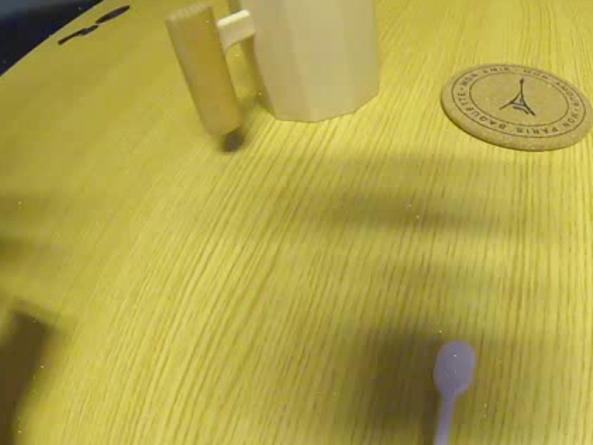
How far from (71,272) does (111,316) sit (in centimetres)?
4.7

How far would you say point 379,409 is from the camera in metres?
0.14

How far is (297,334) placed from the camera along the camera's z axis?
0.17 metres

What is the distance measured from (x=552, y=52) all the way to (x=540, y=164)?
137mm

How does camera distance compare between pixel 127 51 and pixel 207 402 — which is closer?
pixel 207 402

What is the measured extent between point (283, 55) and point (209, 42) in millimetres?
42

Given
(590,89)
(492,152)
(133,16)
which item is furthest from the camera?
(133,16)

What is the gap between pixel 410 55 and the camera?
0.921 feet

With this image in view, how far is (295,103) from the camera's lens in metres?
0.24

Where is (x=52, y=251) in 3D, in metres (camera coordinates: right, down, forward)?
(-0.144, 0.012, 0.237)

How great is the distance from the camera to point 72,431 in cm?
16.4

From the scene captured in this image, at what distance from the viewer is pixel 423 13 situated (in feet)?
1.06

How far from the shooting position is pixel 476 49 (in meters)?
0.28

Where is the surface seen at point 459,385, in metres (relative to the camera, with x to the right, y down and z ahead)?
(0.055, 0.063, 0.138)

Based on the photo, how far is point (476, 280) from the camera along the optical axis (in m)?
0.17

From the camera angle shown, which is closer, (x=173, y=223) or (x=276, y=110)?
(x=173, y=223)

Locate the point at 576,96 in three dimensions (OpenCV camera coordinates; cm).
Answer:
(16.0, -9.4, 22.6)

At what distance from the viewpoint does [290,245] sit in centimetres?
19.7

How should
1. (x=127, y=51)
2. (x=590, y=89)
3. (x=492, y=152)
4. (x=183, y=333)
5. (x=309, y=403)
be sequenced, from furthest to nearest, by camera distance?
(x=127, y=51) → (x=590, y=89) → (x=492, y=152) → (x=183, y=333) → (x=309, y=403)

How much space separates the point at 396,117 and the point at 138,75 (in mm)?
236

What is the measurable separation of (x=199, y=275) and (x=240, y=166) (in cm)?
7.2

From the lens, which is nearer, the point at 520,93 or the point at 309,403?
the point at 309,403

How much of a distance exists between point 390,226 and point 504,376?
8.6 centimetres
